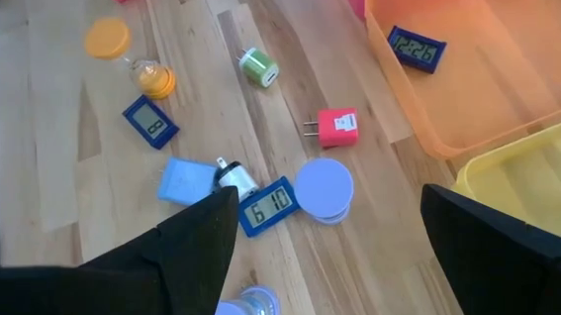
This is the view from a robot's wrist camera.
**If the frame were rotated by two half-turns, where would the orange hourglass at (x=108, y=38) sit relative to the lavender hourglass at (x=324, y=186), left or right?
[1] left [2] right**
1

**If the lavender charger were nudged toward the picture's centre line, which way would it travel, right or left?
[1] right [2] left**
1

**Shifting my gaze from the pink plug to the orange hourglass at (x=108, y=38) in this shot, do my eyes move left or right?
[1] right [2] left**
2

**If someone meant to list the pink plug and the lavender charger from right to left but mistakenly went left to right, which would they name first, the lavender charger or the pink plug?
[1] the lavender charger [2] the pink plug**
1

